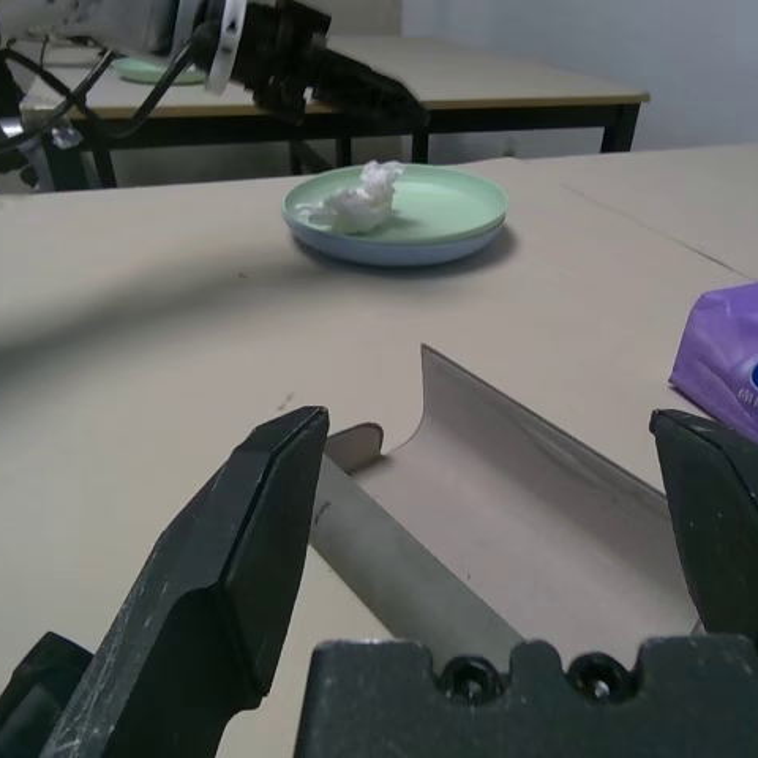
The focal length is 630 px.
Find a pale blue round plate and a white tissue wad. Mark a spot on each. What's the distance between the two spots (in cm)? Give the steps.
Pale blue round plate: at (449, 209), depth ≈ 57.3 cm
White tissue wad: at (357, 209), depth ≈ 50.3 cm
Gap across the image ≈ 7.9 cm
Depth gap = 57.3 - 50.3 = 7.0 cm
Straight-line distance = sqrt(gap across the image^2 + depth gap^2) = sqrt(7.9^2 + 7.0^2) = 10.6 cm
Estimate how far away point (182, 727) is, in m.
0.07
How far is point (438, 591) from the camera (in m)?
0.21
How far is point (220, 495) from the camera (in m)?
0.09
